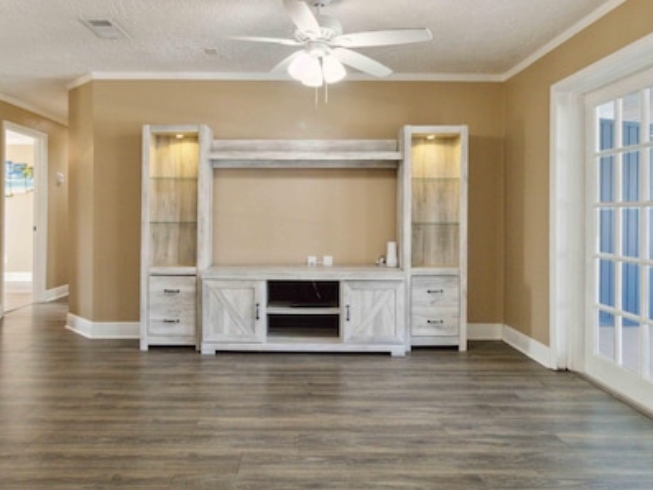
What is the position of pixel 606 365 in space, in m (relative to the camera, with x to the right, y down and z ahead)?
(1.95, 0.84, 3.64)

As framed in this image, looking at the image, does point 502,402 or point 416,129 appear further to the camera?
point 416,129

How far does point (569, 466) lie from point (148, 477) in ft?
6.46

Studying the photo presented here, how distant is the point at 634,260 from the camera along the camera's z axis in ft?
10.8

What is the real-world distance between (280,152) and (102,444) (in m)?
2.91

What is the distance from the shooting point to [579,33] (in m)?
3.66

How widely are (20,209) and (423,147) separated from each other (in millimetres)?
7504

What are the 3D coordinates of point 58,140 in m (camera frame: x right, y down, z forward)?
(-3.89, -1.51, 6.90)

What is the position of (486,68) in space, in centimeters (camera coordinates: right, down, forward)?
(148, -166, 471)

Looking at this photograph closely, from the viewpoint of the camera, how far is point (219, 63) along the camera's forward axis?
446cm

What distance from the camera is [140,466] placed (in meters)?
2.32

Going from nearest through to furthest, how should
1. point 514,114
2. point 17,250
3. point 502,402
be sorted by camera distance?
point 502,402 → point 514,114 → point 17,250

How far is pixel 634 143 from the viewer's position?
333 cm

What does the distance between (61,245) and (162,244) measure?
136 inches

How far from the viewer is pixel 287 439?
266 cm

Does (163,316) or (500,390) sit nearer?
(500,390)

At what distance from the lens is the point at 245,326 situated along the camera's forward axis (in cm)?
429

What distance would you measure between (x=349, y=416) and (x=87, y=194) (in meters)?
3.49

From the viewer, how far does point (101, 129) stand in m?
4.77

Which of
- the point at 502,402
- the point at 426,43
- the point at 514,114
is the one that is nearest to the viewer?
the point at 502,402

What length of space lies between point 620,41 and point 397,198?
2179 mm

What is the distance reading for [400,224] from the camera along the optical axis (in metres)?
4.69

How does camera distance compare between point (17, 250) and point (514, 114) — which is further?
point (17, 250)
